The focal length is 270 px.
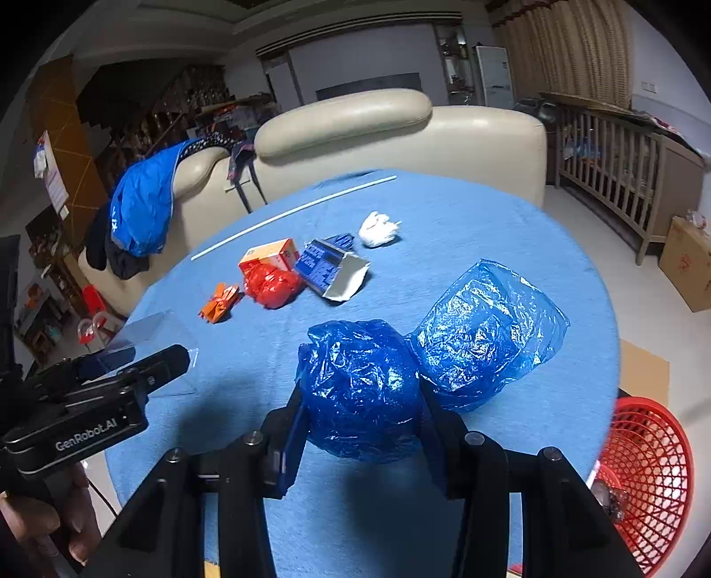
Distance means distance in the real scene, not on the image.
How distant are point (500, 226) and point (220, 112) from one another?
3.42m

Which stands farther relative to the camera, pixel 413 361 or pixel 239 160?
pixel 239 160

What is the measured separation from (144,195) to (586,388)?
3.790ft

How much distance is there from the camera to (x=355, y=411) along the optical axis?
0.10 m

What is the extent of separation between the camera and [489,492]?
0.167 feet

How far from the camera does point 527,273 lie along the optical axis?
0.29 m

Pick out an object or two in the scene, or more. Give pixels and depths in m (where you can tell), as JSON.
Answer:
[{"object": "red basket", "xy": [645, 480]}, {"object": "crumpled blue bag", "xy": [360, 387], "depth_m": 0.100}]

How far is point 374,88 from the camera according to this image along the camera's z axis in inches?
123.67

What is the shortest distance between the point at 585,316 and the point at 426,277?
0.653 ft

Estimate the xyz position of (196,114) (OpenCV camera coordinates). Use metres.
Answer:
(-2.177, -2.652, 2.435)

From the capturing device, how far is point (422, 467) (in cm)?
17.4

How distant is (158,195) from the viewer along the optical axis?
0.69m

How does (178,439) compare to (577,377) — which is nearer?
(577,377)

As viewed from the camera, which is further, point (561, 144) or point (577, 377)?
point (561, 144)

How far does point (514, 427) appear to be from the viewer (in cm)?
17.4

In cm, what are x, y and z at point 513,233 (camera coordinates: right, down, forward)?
(23.8, -12.2, 36.1)

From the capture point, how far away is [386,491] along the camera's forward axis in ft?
0.54

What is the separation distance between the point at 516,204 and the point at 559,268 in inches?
8.33
